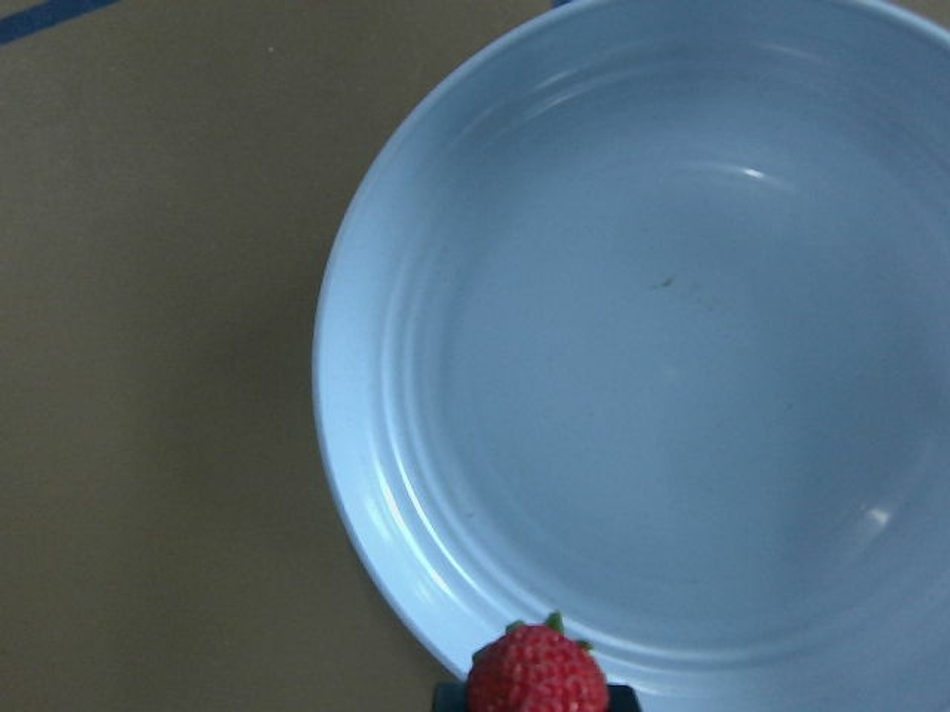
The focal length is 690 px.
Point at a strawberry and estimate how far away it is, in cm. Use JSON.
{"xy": [532, 671], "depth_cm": 11.9}
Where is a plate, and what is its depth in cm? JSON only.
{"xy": [631, 347], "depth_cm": 19.8}
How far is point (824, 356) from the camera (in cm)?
18.6
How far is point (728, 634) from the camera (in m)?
0.192
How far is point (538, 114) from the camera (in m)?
0.198
